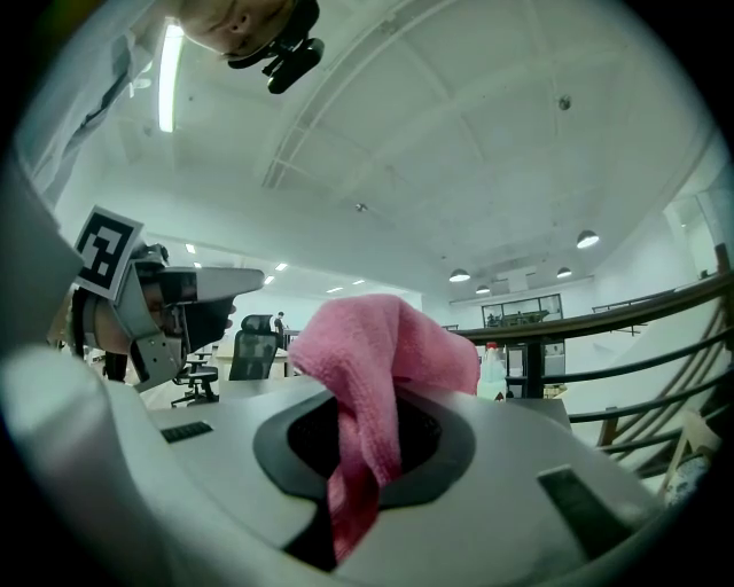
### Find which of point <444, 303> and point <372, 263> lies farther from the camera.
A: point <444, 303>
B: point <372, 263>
A

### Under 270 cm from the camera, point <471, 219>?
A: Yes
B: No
B

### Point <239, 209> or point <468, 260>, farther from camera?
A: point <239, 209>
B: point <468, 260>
B

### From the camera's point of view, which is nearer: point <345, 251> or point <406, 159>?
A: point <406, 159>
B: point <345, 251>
A

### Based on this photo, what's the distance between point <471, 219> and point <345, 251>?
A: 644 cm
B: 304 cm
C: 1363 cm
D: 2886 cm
B

